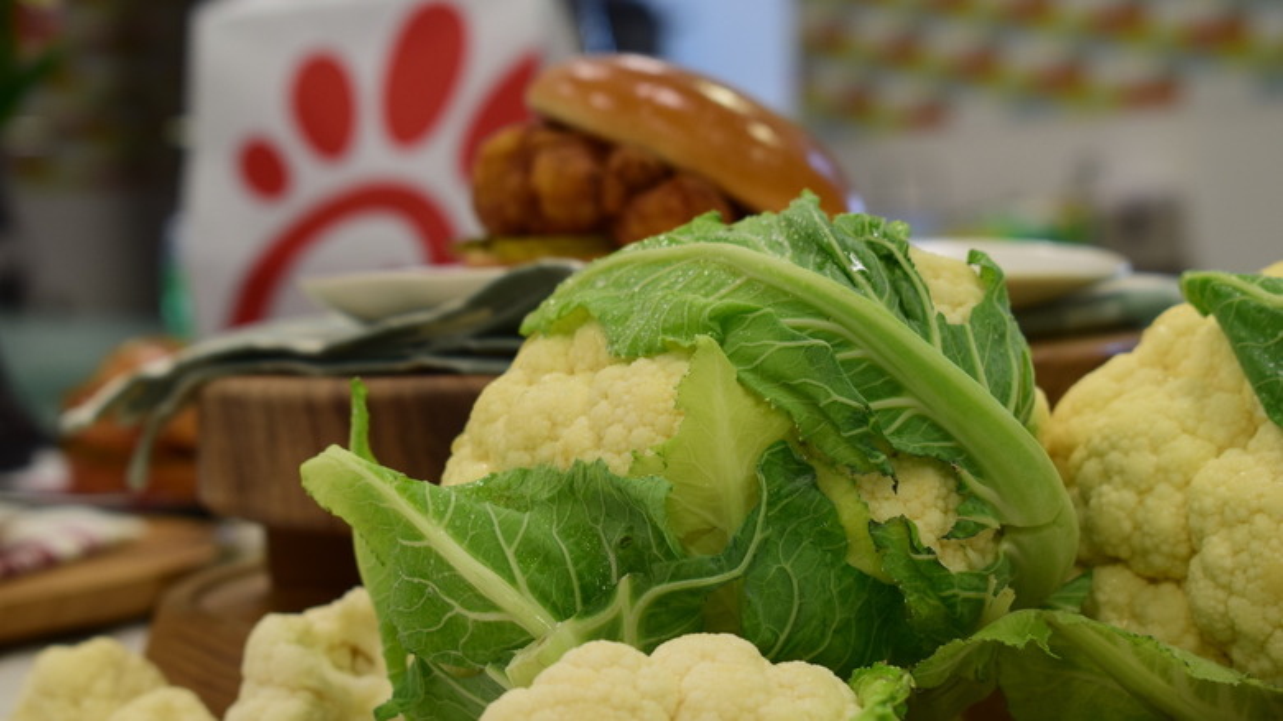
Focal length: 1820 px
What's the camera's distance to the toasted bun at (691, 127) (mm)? 625 mm
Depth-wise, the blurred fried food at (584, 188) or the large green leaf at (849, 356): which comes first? the large green leaf
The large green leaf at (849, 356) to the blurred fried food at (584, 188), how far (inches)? 8.8 in
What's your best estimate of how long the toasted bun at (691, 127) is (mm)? 114 mm
